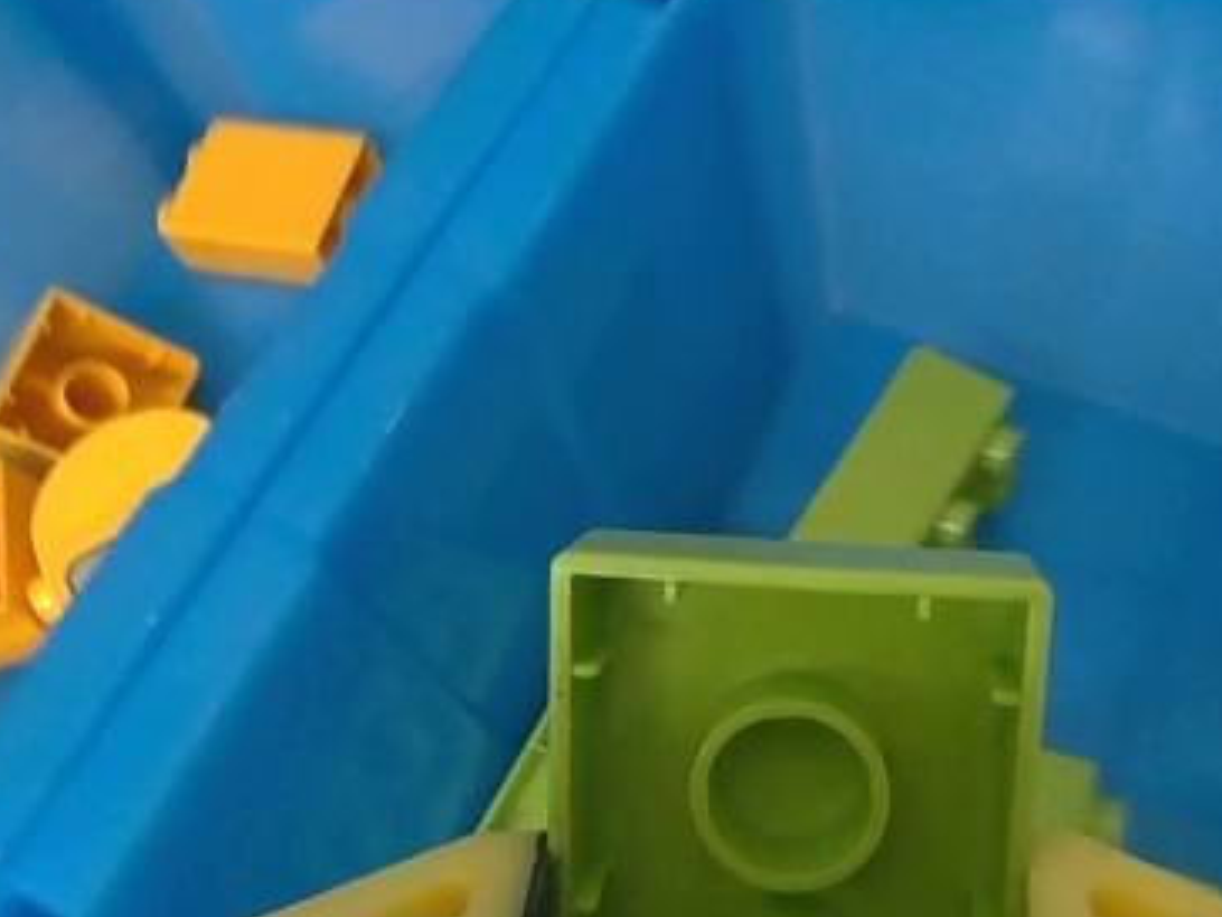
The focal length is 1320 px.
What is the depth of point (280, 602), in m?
0.137
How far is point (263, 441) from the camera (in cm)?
14.6
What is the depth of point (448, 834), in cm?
19.3
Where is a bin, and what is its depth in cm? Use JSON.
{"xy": [411, 418], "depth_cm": 14.8}
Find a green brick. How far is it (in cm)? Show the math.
Position in the image: (793, 670)
Endpoints: (550, 885), (1020, 898)
Size in the image = sqrt((1020 - 550)**2 + (898 - 885)**2) = 470 px
Actual size ~ 2.9 cm
Depth = focal length * actual size / size in the image = 1320 * 2.9 / 470 = 8.1 cm
